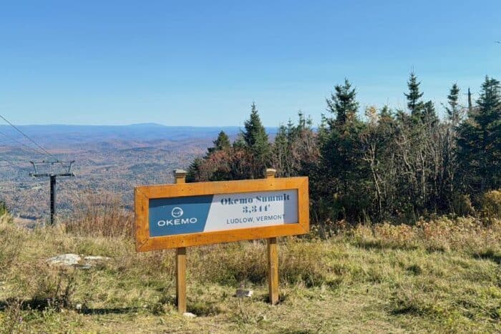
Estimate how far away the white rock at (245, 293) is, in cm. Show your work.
Edge pixels: (235, 292), (253, 294)
Real size ≈ 20.4 cm
Apparent size = √((253 - 235)² + (294 - 292)²) = 18 px
Focal length ≈ 400 px
Depth = focal length × real size / apparent size = 400 × 20.4 / 18 = 453.3 cm
